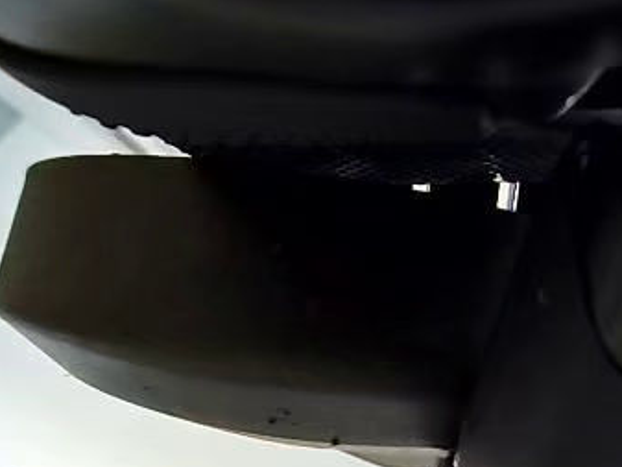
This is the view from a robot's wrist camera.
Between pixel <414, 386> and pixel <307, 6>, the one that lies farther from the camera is pixel <414, 386>.
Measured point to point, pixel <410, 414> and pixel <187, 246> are 5.6 cm apart.
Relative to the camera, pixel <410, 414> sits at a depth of 9.0 cm.
